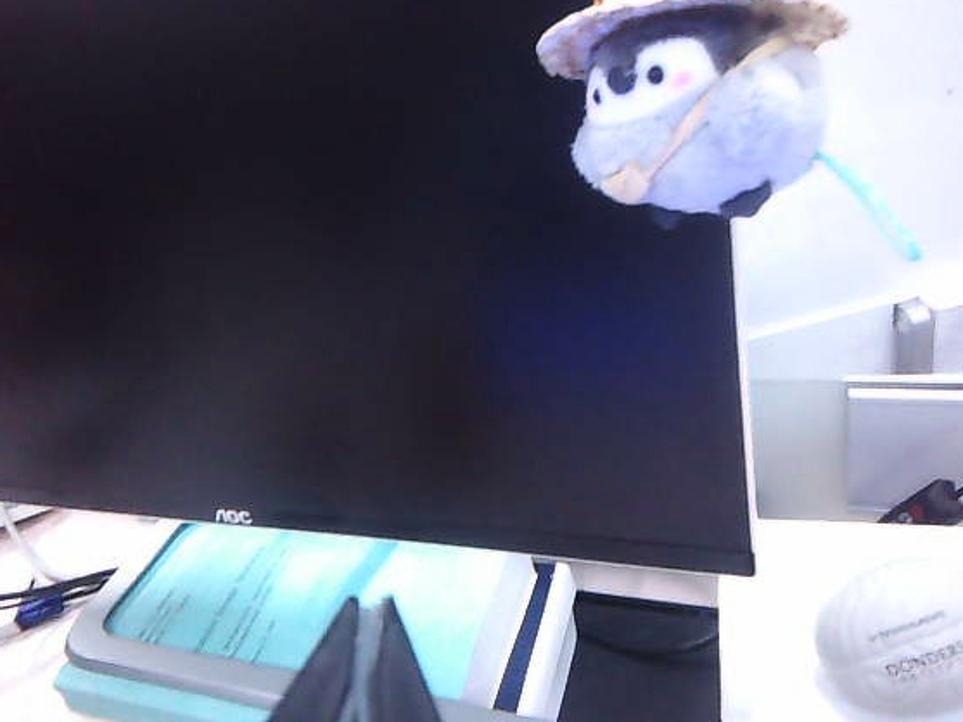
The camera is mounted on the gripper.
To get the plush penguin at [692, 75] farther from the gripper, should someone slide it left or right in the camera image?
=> right
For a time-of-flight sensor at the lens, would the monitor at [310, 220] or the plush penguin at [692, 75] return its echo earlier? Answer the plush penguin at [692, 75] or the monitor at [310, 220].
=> the plush penguin
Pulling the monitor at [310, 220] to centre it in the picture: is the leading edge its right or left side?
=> right
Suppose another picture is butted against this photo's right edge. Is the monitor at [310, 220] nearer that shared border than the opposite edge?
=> no
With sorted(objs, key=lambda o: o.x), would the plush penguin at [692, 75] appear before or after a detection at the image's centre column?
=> after
